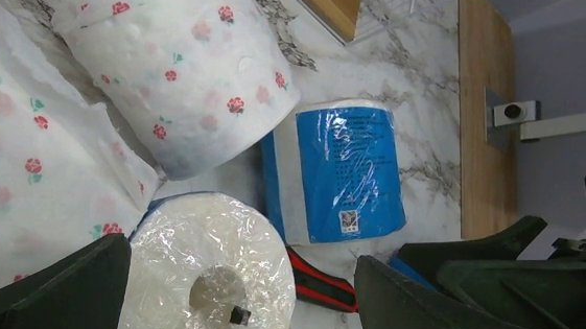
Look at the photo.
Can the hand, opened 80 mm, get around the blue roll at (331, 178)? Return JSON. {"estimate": false}
